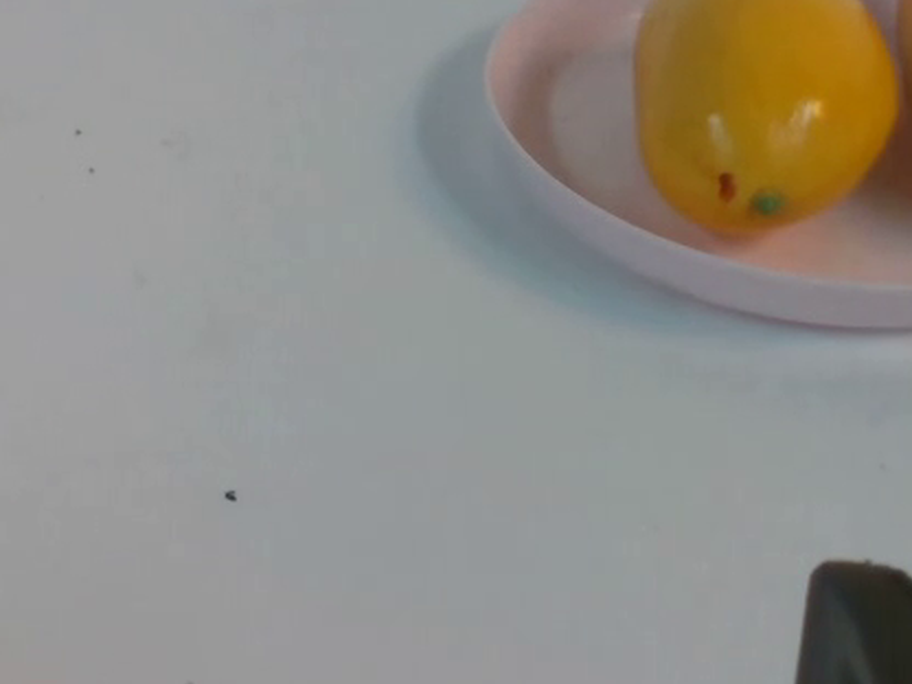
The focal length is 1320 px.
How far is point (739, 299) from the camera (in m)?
0.321
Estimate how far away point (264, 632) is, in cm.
25.6
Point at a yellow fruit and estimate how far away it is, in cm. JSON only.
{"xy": [766, 69], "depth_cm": 31.5}
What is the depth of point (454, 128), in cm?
39.5
